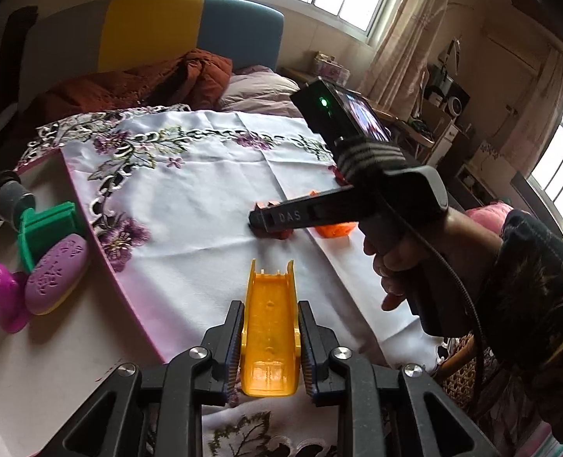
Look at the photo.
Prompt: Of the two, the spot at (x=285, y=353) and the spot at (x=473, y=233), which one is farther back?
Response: the spot at (x=473, y=233)

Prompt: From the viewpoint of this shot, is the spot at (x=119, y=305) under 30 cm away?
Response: yes

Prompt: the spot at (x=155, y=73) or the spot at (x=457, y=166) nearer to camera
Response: the spot at (x=155, y=73)

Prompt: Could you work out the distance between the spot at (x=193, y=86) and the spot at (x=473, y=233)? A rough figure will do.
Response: 68 cm

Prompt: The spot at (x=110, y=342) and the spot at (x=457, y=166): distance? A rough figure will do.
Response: 285 cm

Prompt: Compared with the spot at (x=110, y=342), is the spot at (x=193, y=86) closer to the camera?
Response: no

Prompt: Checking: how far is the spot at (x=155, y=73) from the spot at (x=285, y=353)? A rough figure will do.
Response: 77 cm

